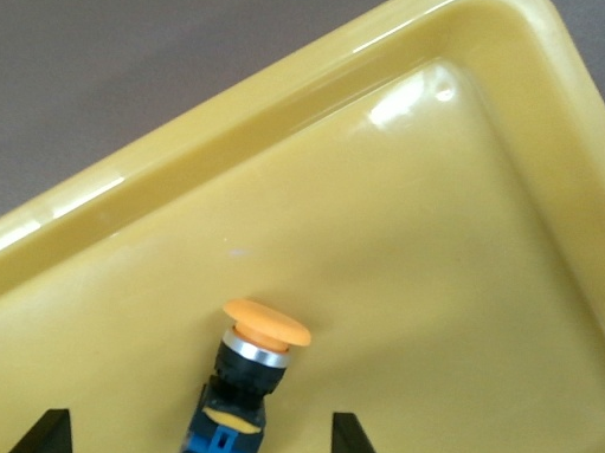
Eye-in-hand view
In tool terms, how much left/right and up/down until the tool tip points at the yellow-capped button @ [242, 403]? (Unit: centimetres)

right by 1.3, up by 0.1

Looking down the gripper's axis, how far ahead of the tips is the yellow-capped button @ [242, 403]? (Unit: centimetres)

1.5

